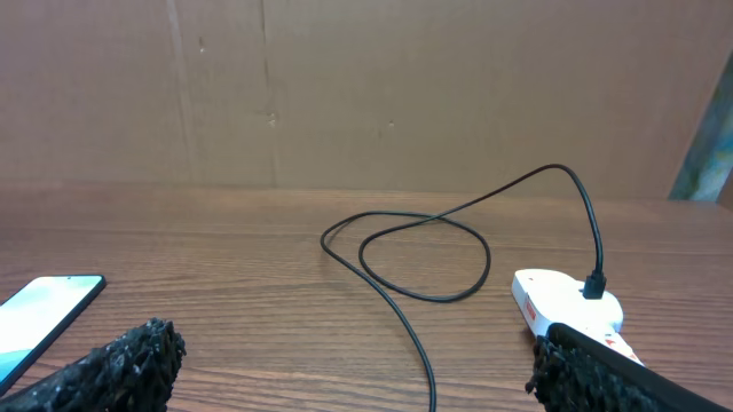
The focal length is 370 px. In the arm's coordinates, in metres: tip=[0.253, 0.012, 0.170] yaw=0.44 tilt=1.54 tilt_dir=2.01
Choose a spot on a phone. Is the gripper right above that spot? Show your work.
Phone: at (41, 309)
Where the gripper would land: below the picture
Gap right in the picture ≈ -0.306 m
Gap up in the picture ≈ 0.198 m
Picture right, in the arm's axes = (cos(yaw), sin(yaw)) = (cos(0.44), sin(0.44)) = (0.905, 0.426)
Picture up, in the arm's axes = (-sin(yaw), cos(yaw)) = (-0.426, 0.905)
Move = gap right · picture right + gap up · picture up = -0.306 · (0.905, 0.426) + 0.198 · (-0.426, 0.905) = (-0.361, 0.049) m
Goal = tip + move = (0.253, 0.012) + (-0.361, 0.049) = (-0.108, 0.061) m
Length of the move = √((-0.361)² + 0.049²) = 0.364 m
Lined up (within 0.02 m)? 0.364 ≥ 0.02, so no
